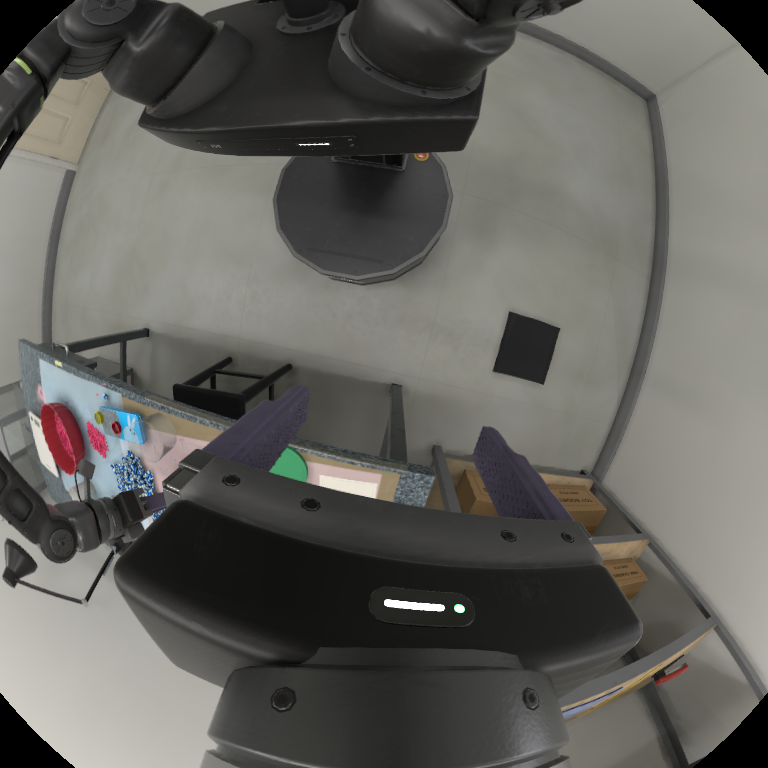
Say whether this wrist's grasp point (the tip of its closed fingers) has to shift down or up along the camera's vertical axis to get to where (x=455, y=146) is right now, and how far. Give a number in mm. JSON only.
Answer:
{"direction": "up", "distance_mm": 303}

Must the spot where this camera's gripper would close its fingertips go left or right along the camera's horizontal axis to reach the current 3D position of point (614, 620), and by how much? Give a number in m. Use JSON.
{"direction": "right", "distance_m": 0.043}

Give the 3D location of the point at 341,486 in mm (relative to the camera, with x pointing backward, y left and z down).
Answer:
(-490, 74, 177)

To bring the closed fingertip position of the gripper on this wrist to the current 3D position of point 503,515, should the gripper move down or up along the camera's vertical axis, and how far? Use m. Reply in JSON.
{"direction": "down", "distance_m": 0.036}

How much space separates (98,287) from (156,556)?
2.09 m

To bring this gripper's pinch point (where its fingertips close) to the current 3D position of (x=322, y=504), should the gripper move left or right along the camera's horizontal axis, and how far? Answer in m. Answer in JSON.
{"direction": "left", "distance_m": 0.021}

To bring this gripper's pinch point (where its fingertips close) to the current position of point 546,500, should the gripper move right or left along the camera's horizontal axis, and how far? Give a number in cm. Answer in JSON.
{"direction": "right", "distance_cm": 6.0}

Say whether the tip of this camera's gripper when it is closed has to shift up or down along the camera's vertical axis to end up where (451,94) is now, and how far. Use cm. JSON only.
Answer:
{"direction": "up", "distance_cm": 30.7}

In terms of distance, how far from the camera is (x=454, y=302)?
1.12m

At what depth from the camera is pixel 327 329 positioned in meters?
1.17

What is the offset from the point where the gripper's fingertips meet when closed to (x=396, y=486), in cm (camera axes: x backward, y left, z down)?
(-30.2, -1.5, 14.9)

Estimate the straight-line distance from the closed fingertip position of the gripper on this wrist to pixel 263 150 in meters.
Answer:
0.36

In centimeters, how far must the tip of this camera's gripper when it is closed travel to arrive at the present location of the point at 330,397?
108.1

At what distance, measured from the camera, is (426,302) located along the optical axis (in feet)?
3.70

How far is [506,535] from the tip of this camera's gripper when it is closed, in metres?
0.12

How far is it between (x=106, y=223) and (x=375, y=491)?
2.07 m

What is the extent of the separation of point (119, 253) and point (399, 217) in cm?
156.6

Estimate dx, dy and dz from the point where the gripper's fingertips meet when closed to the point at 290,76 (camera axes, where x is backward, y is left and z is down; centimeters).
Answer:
(-0.5, 11.0, -36.5)

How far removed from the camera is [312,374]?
1.22 metres

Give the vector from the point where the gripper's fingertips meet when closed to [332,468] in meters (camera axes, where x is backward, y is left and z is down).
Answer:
(-0.298, 0.093, 0.117)
